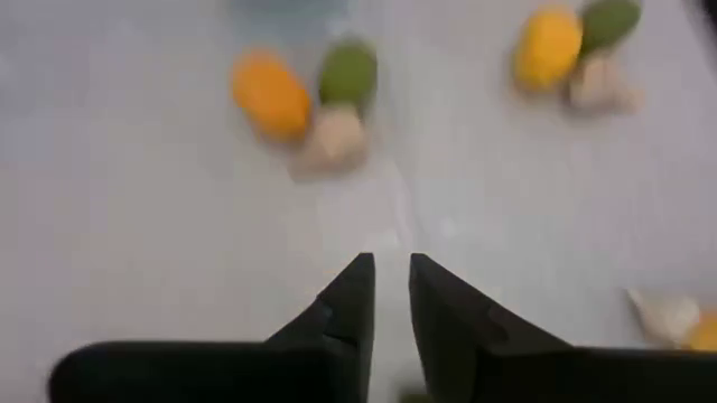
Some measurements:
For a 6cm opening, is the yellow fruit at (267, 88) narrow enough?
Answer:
yes
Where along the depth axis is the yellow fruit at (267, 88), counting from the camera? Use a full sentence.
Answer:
Relative to the camera, the yellow fruit at (267, 88) sits at a depth of 25.4cm.
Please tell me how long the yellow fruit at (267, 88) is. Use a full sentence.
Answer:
The estimated length of the yellow fruit at (267, 88) is 7.0cm.
